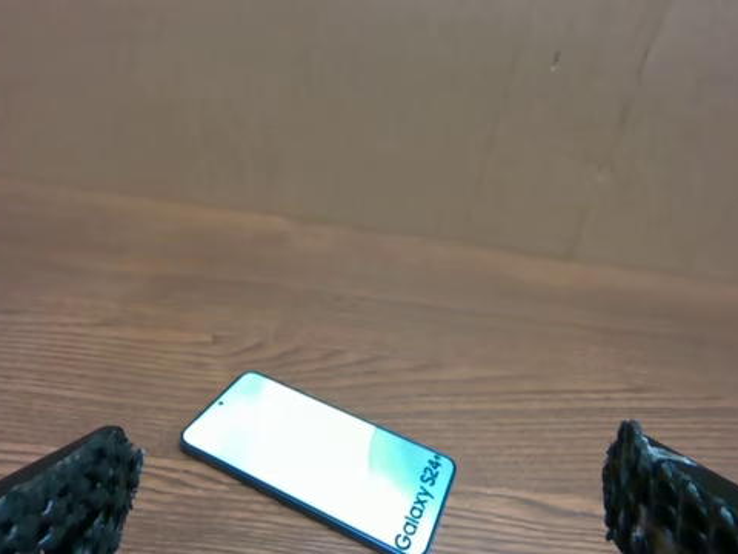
Query: What lateral offset separates the phone at [319, 460] from the gripper's fingertips?
Result: left: 3.5 cm
Query: What's the approach distance from the fingertips to the phone at [319, 460]?
Result: about 14.7 cm
